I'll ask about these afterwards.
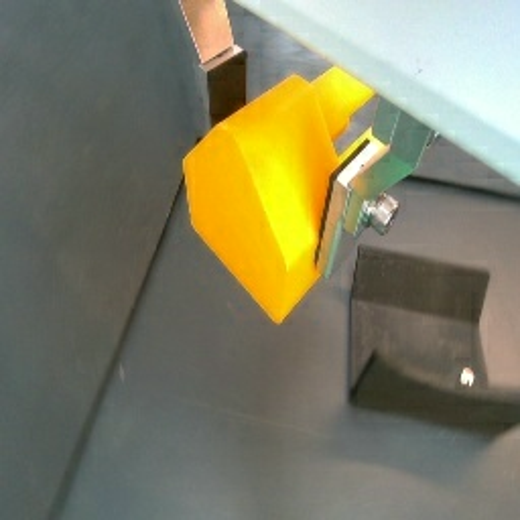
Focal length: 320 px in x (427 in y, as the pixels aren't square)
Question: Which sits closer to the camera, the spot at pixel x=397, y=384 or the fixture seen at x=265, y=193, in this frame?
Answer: the fixture seen at x=265, y=193

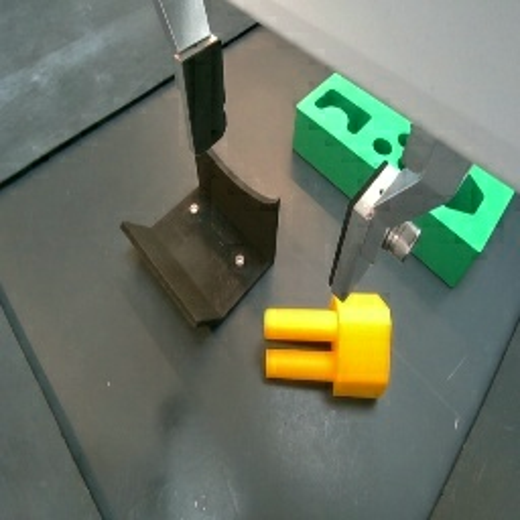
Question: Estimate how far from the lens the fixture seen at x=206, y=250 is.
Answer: 34.1 cm

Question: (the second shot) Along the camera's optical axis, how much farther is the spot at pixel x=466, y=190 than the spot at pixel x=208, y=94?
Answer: 18.3 cm

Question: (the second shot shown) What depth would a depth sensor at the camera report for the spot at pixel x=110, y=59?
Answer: 43.9 cm

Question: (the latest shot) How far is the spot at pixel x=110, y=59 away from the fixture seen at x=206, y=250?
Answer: 27.0 cm

